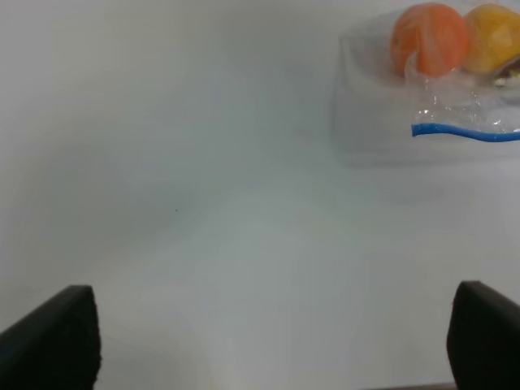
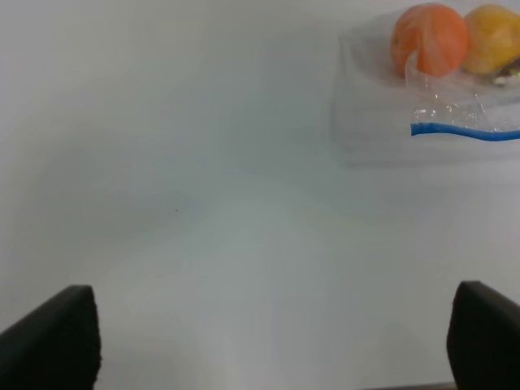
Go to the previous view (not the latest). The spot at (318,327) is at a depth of 16.0 in.
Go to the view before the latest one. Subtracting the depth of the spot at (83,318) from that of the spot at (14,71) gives 16.7 in.
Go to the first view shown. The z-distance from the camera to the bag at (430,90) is 21.6 in.
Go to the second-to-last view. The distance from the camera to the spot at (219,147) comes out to 19.8 in.
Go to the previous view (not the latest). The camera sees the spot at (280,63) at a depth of 22.5 in.
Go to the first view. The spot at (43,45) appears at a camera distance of 22.1 in.
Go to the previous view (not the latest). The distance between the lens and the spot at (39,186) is 18.3 in.
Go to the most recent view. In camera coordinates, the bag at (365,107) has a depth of 21.5 in.
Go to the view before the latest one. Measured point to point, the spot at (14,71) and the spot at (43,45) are 1.8 in apart.
